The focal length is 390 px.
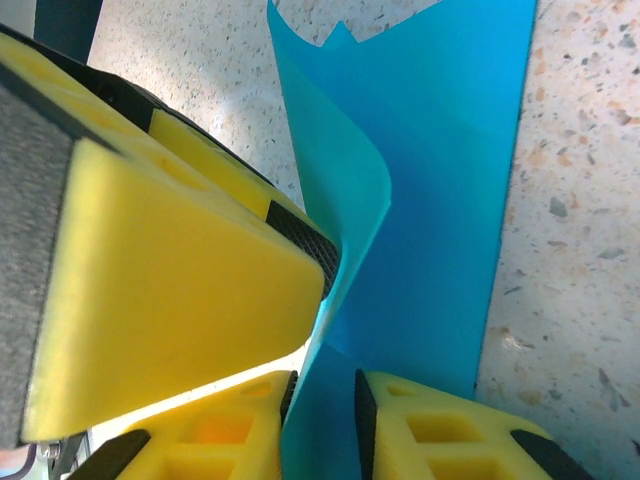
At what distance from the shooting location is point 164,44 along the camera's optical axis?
0.873 feet

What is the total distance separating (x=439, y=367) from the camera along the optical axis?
0.092 meters

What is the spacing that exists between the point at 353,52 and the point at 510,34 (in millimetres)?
51

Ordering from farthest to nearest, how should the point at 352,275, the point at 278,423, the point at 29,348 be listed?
the point at 352,275
the point at 278,423
the point at 29,348

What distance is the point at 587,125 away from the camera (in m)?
0.076

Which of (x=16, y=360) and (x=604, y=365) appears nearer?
(x=16, y=360)

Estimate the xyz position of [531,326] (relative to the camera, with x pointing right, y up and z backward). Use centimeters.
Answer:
(4.2, -1.7, -7.9)

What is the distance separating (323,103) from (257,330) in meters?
0.091

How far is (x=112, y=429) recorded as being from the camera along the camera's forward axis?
0.817ft

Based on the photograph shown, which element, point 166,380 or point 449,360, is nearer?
point 166,380

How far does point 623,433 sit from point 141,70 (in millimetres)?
342

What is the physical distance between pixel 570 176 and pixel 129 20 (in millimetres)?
395

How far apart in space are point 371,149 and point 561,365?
0.231 feet

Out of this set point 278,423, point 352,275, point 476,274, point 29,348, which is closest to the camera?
point 29,348

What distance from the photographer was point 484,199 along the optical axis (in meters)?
0.089

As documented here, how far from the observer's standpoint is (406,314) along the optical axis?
10.0 centimetres

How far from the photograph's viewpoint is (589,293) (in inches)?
2.84

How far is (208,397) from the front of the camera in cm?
7.4

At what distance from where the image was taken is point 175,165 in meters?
0.061

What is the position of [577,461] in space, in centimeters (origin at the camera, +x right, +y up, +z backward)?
(4.6, -3.9, -7.0)

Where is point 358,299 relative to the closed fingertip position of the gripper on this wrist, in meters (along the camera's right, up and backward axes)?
(0.009, 0.019, -0.019)

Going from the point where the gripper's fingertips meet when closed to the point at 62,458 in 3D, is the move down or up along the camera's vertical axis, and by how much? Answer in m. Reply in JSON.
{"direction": "down", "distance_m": 0.128}

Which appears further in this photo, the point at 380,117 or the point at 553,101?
the point at 380,117

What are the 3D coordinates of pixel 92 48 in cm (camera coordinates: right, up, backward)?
(-26.8, 22.9, -45.4)

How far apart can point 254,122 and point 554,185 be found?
0.123 m

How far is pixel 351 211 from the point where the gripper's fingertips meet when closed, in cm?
5.0

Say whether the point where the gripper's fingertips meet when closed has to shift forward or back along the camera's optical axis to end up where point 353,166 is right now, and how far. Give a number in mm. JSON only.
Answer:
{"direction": "forward", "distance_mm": 23}
